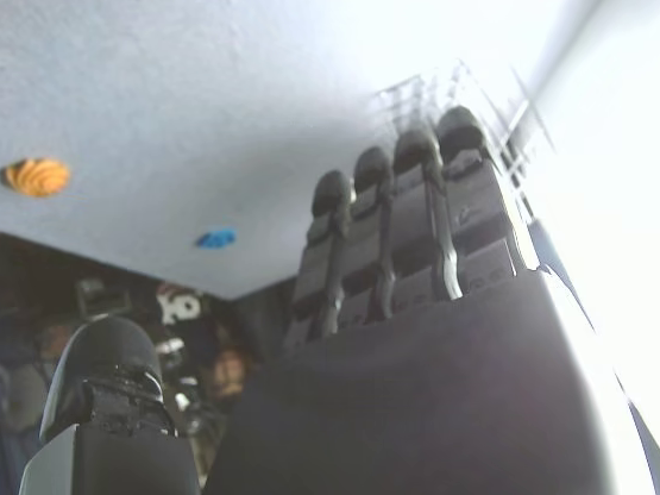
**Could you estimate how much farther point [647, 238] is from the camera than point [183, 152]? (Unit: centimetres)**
about 9.7 cm

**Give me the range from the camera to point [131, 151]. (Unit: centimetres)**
about 34.6 cm

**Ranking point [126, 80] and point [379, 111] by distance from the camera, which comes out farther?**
point [379, 111]

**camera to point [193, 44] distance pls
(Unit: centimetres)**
about 27.1 cm

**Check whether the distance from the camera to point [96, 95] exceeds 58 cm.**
nope

